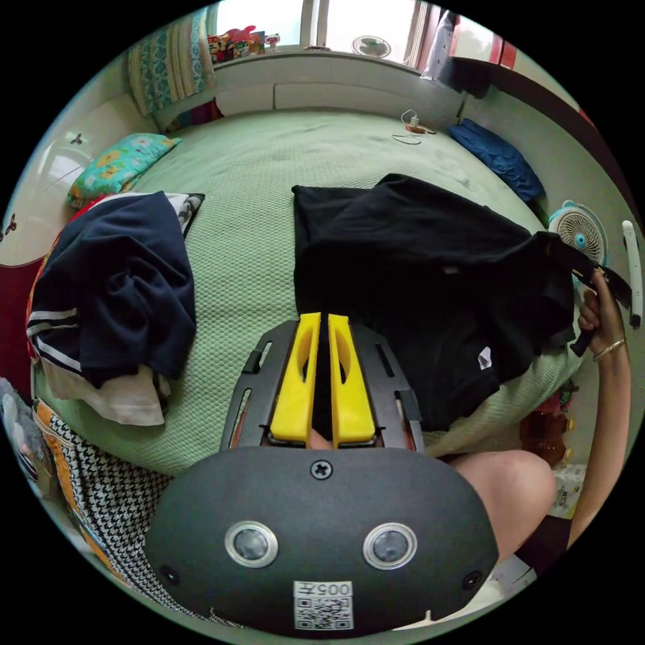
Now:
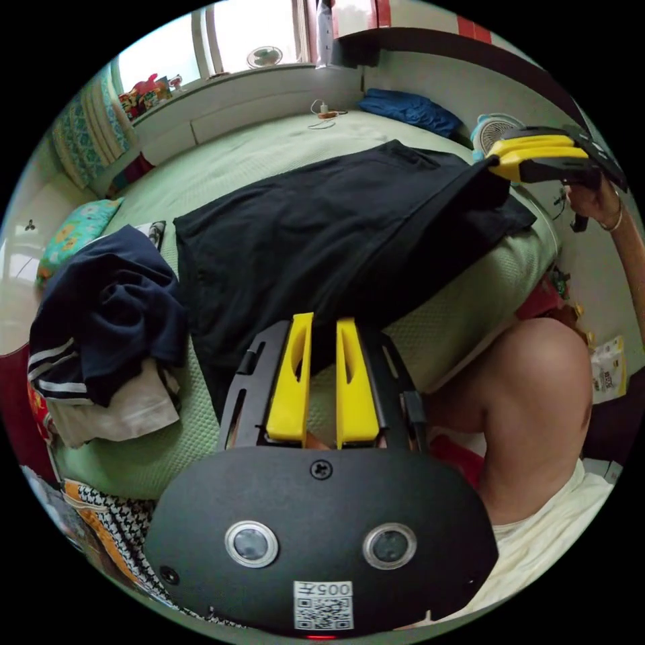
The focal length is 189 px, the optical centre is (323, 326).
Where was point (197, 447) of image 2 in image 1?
[174, 450]
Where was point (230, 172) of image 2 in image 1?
[292, 160]
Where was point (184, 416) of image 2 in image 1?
[169, 420]
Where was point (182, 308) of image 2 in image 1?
[189, 320]
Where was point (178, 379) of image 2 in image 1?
[171, 386]
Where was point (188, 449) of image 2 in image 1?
[166, 448]
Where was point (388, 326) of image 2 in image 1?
hidden
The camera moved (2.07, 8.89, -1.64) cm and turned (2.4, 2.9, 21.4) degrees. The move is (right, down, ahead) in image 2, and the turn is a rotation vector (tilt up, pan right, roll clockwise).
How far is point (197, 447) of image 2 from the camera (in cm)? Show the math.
In image 1: (174, 450)
Lens distortion: too large to triangulate
Estimated depth ≈ 16.8 cm
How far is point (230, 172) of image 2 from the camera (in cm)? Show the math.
In image 1: (292, 160)
Lens distortion: too large to triangulate
Estimated depth ≈ 36.1 cm
